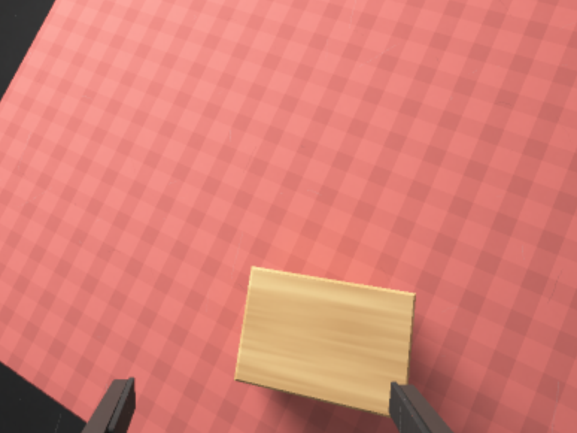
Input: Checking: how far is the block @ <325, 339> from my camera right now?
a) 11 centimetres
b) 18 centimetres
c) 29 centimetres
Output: b
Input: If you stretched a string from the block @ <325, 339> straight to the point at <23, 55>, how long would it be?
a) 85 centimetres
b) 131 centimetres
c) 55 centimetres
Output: b
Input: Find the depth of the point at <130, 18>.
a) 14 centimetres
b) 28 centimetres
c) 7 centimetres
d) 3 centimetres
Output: b
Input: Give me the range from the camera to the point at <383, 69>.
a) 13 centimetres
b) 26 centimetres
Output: b
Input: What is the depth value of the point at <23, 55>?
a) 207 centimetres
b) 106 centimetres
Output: b
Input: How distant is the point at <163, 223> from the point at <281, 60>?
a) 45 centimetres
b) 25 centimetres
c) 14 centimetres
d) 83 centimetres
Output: c
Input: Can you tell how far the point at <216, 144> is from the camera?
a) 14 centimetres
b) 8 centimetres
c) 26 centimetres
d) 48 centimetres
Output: c
